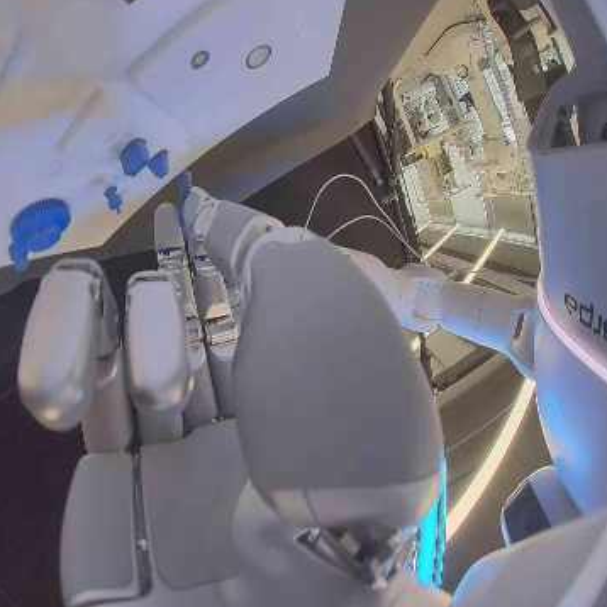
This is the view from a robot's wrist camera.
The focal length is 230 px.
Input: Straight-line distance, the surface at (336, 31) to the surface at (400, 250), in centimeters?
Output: about 61.0 cm
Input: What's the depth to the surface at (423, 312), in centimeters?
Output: about 43.5 cm
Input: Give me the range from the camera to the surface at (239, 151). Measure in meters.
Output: about 0.308 m
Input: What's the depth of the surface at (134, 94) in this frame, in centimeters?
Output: about 9.6 cm
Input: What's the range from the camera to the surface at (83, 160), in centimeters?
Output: about 10.9 cm
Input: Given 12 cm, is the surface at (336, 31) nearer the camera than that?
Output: no
